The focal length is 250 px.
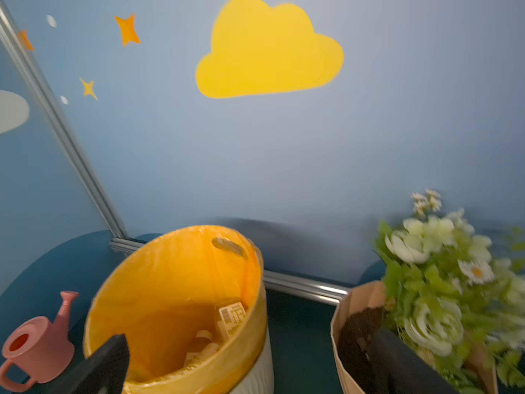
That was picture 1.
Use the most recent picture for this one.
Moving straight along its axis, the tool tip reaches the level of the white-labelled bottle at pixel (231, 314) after 12 in.
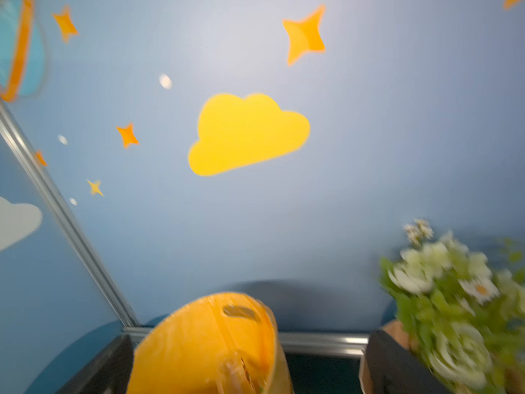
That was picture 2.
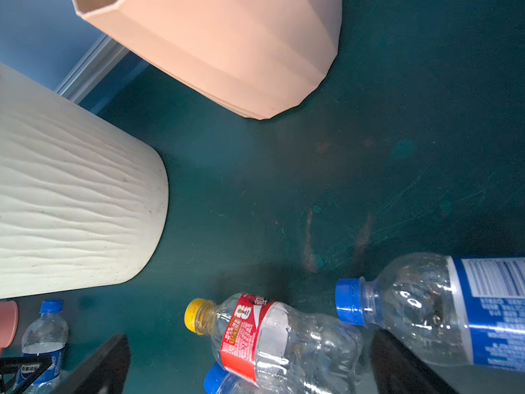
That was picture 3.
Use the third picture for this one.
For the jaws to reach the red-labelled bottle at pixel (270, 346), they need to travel 1 in to the right, 3 in down and 2 in forward.
